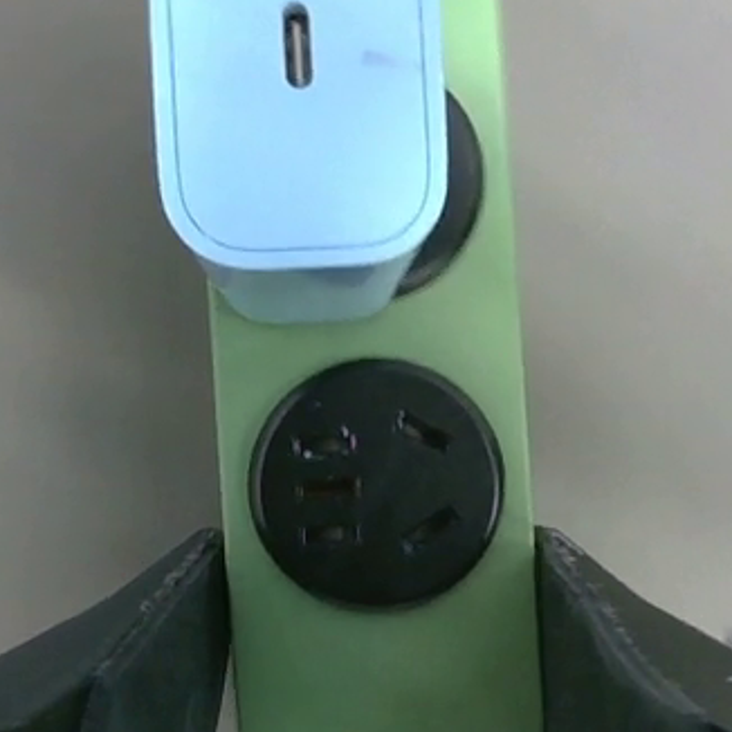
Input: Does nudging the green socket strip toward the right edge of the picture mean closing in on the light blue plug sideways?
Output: No.
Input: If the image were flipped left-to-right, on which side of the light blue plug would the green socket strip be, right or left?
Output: Left.
